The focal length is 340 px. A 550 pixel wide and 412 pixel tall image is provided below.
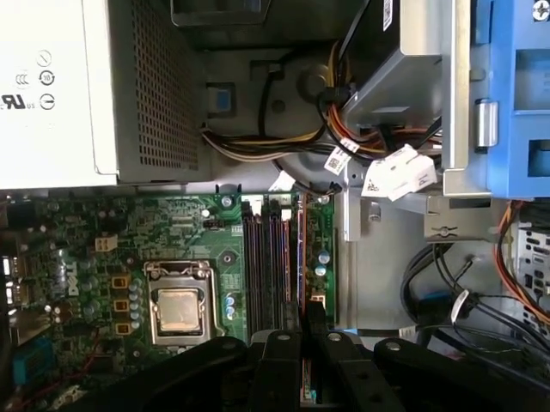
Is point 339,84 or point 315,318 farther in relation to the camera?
point 339,84

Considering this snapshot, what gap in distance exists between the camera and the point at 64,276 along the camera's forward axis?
261mm

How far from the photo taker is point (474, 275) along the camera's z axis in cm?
27.3

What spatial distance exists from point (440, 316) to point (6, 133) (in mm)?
274

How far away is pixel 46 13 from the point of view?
106mm

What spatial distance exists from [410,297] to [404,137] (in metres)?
0.126

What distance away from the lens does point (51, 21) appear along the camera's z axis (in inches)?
4.18

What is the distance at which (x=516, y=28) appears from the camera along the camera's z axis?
9.4 centimetres

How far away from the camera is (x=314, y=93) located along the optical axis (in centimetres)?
25.7

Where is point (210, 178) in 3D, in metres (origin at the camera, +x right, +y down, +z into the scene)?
(-0.049, -0.024, 0.257)

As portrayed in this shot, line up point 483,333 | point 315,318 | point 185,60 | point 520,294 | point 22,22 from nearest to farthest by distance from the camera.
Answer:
point 22,22 → point 315,318 → point 185,60 → point 520,294 → point 483,333

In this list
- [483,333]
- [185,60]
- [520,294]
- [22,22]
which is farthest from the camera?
[483,333]

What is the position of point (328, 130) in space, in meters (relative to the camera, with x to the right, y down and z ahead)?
(0.035, -0.052, 0.221)

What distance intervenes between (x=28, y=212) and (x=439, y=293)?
322 millimetres

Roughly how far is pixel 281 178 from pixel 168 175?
4.34 inches

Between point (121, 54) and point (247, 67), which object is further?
point (247, 67)

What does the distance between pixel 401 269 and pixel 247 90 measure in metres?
0.186

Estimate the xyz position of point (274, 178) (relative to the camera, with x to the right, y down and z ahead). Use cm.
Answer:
(-0.1, -2.4, 26.0)

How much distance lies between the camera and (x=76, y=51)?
107 millimetres

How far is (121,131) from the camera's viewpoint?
11.3 cm

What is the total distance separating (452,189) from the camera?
109 mm

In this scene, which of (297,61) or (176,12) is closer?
(176,12)

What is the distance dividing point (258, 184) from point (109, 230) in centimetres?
11.8
